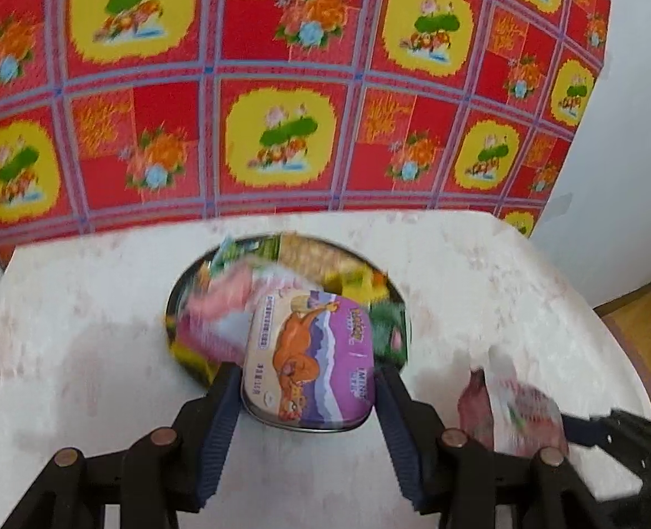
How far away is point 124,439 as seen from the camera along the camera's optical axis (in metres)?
0.157

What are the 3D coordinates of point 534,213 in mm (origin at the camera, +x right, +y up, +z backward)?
(399, 101, -555)

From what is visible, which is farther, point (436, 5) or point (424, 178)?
point (424, 178)

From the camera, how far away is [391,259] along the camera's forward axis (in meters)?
0.332

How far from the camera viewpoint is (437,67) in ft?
1.060

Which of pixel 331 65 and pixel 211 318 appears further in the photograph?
pixel 331 65

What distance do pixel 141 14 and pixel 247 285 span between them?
0.840ft

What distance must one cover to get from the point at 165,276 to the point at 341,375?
20.8 centimetres

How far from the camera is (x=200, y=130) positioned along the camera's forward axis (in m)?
0.297

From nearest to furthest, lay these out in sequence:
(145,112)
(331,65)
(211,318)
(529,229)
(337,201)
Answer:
(211,318)
(145,112)
(331,65)
(337,201)
(529,229)

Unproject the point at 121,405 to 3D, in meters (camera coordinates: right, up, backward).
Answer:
(-0.128, -0.088, -0.173)

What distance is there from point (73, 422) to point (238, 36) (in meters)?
0.330

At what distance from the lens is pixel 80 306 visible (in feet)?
0.730

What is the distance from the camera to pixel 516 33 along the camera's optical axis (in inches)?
12.08

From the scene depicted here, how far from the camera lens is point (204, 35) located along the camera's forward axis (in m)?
0.237

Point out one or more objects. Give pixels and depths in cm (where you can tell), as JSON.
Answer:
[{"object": "purple candy tin", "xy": [309, 363], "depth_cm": 11.7}, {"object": "dark round tray", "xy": [171, 313]}]

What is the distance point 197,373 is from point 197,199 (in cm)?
21.9

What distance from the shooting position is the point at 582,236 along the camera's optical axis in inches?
26.88
